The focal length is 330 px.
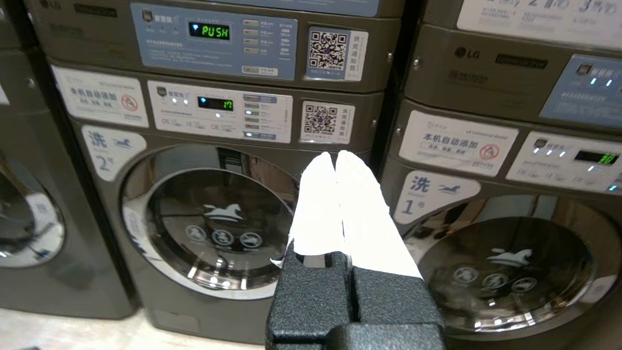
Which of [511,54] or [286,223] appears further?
[286,223]

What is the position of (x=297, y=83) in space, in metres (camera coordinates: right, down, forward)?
(-0.026, -0.167, 0.603)

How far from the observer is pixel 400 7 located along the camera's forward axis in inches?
21.25

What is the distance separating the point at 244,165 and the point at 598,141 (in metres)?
0.676

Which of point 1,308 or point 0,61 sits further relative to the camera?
point 1,308

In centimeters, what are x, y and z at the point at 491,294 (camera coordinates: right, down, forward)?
(49.2, 32.6, 90.4)

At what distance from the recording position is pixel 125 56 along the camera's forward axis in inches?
23.30

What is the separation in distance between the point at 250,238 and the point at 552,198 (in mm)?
693

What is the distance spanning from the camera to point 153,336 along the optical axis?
115.4 cm

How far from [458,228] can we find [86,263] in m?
1.068

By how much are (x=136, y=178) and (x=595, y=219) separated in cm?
102.4

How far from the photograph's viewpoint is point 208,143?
0.688m

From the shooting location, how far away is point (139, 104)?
0.647m

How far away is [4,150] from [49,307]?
2.250ft

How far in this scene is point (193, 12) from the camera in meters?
0.537

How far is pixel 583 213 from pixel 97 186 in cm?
111.4

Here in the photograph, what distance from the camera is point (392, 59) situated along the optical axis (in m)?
0.599

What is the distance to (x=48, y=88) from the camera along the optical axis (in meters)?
0.708

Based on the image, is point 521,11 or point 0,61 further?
point 0,61

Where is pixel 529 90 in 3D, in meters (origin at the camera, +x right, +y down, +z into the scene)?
(0.360, -0.140, 0.549)

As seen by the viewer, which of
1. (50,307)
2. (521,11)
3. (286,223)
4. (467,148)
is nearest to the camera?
(521,11)

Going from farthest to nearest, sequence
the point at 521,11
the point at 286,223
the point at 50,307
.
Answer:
the point at 50,307 → the point at 286,223 → the point at 521,11

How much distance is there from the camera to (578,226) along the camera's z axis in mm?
726
